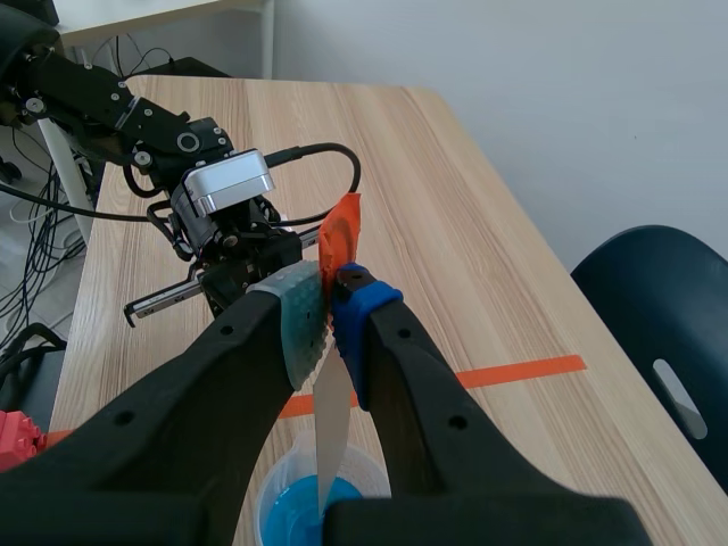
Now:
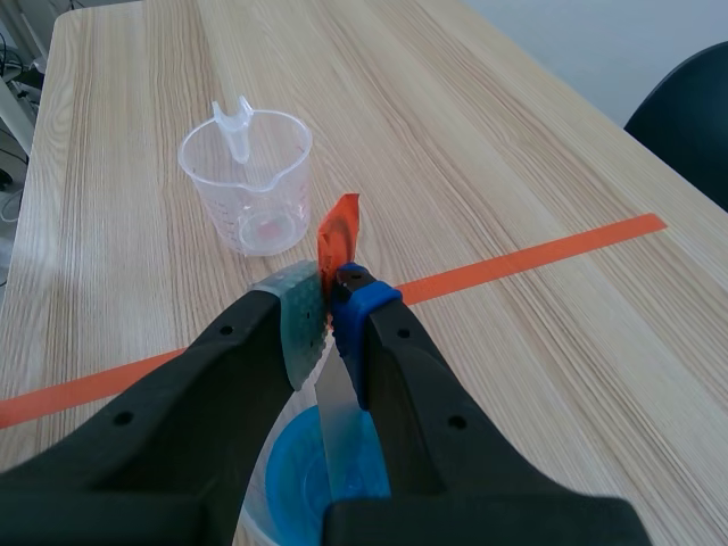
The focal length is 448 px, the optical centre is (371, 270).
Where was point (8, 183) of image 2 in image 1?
[17, 177]
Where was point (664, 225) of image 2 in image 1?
[585, 367]
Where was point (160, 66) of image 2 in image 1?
hidden
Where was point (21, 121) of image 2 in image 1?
[61, 144]
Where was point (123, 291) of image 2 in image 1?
[164, 352]
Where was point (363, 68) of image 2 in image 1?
[377, 181]
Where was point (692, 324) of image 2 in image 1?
[587, 451]
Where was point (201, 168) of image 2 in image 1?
hidden
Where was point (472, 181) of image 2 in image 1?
[447, 303]
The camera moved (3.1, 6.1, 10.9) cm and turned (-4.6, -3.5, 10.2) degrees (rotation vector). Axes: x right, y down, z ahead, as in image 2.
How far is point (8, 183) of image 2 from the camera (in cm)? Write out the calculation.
Same point in image 1: (17, 177)
Lens distortion: too large to triangulate
Depth ≈ 148.2 cm
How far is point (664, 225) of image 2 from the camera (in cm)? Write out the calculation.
Same point in image 1: (585, 367)
Lens distortion: small
With the camera's turn undone = (585, 367) rotated by (4.6, 3.5, -10.2) degrees = (628, 290)
Parallax in y = 290 - 225 = 65 px
Pixels from centre = 290 - 270 = 20 px
Depth = (focal length · move down - pixels from centre · move ahead) / parallax = (448 · 6.1 - 20 · 10.9) / 65 = (2732.8 - 218) / 65 = 2514.8 / 65 = 38.7 cm
